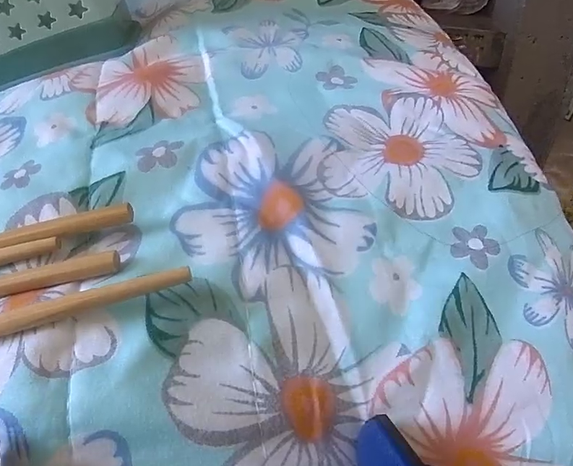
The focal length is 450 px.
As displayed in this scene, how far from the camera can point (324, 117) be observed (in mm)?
176

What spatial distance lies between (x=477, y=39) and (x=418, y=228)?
0.50 meters

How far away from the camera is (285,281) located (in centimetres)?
12.8

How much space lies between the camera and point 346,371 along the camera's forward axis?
0.372 ft

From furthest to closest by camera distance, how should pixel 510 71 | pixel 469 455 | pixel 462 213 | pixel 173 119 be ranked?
1. pixel 510 71
2. pixel 173 119
3. pixel 462 213
4. pixel 469 455

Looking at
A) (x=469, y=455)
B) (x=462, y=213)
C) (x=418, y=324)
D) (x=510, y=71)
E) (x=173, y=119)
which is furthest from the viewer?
(x=510, y=71)

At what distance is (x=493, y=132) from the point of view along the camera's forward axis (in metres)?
0.18

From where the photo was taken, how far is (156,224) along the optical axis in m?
0.14

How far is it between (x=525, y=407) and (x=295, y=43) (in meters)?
0.18

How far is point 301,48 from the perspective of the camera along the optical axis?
0.21 meters

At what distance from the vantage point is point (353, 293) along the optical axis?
0.417ft

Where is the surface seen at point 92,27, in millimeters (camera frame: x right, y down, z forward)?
(-92, -110, 198)

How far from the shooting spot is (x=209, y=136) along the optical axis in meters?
0.17

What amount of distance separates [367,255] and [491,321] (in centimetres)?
4.4

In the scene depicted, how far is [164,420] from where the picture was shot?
0.10 m

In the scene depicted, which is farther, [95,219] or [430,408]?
[95,219]

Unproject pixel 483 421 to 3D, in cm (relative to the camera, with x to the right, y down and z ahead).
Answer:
(5.7, 4.8, 10.7)

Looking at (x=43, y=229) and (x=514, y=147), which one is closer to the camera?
(x=43, y=229)

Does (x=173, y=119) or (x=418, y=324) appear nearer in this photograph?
(x=418, y=324)

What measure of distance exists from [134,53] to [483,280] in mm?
184

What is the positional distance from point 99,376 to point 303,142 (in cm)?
10.9

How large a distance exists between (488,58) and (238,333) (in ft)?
1.90

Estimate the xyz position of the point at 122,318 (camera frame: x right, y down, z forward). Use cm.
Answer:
(-4.6, 2.3, 11.7)
